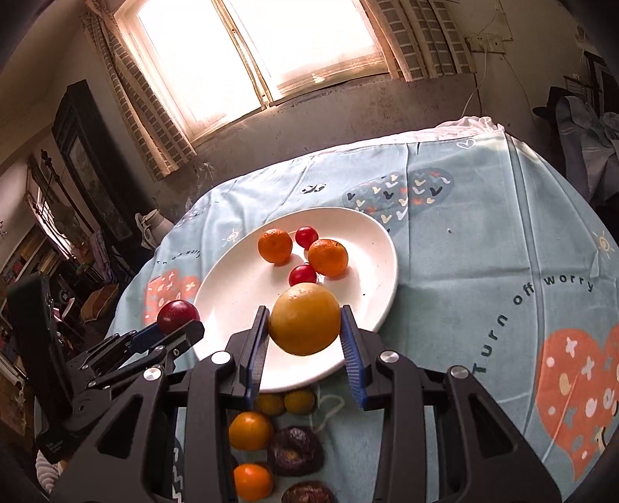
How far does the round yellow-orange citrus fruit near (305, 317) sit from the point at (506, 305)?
~18.2 cm
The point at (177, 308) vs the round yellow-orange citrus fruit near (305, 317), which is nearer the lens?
The round yellow-orange citrus fruit near (305, 317)
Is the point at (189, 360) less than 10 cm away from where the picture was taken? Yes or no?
No
